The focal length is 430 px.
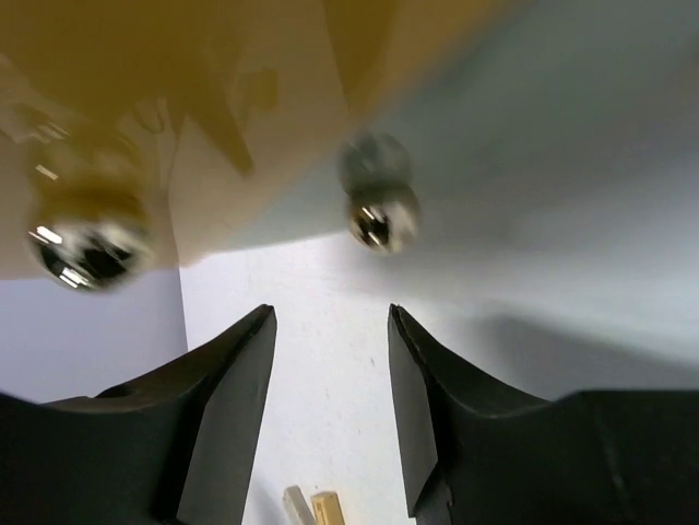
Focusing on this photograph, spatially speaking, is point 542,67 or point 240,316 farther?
point 240,316

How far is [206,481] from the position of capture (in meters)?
0.08

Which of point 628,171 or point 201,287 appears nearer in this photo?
point 628,171

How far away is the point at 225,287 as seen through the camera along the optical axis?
50.7 cm

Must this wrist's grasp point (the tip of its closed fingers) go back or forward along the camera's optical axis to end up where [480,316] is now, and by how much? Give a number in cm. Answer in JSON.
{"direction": "forward", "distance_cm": 3.0}

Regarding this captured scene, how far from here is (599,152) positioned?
0.13 metres

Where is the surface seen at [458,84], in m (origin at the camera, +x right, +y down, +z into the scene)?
(0.045, -0.077, 0.177)

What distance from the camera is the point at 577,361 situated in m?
0.14

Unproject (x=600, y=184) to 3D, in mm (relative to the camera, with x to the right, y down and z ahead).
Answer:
(78, -27, 133)

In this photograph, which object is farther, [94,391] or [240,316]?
[94,391]

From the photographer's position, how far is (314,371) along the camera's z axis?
32.3 centimetres

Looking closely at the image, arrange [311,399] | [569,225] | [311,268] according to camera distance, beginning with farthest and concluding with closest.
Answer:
[311,399], [311,268], [569,225]

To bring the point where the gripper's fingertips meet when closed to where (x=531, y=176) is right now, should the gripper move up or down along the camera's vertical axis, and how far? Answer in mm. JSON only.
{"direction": "up", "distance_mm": 50}

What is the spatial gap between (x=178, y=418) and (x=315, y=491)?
317mm

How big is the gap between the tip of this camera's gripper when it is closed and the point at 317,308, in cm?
16.0

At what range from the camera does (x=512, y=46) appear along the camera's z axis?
0.15 m

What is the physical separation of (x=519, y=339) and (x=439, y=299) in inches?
1.76

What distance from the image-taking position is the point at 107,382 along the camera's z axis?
73.4cm

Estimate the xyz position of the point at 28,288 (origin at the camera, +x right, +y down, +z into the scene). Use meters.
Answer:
(-0.513, 0.031, 0.676)

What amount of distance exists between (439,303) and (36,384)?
750mm

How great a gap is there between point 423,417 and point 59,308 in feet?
2.58

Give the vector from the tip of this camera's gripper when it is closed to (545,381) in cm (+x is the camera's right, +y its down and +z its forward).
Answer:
(7.8, 2.5, 0.7)

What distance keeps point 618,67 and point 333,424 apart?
0.860ft

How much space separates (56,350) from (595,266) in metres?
0.80

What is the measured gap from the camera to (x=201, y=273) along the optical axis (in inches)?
23.80

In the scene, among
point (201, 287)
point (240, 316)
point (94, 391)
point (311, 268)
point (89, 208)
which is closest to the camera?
point (89, 208)

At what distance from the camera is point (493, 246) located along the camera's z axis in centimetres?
17.1
